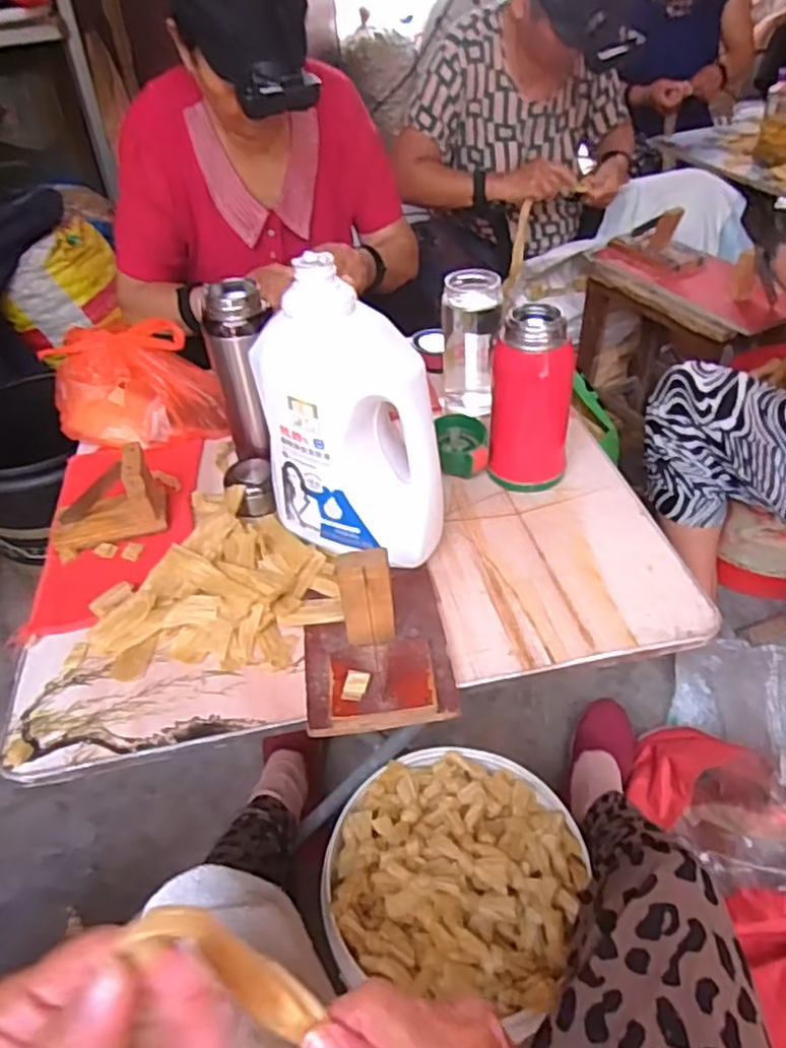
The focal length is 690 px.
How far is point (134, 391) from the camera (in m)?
0.766
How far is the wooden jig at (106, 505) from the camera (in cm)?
69.7
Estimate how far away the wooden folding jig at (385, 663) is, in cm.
54.6
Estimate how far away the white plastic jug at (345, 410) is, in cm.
57.5
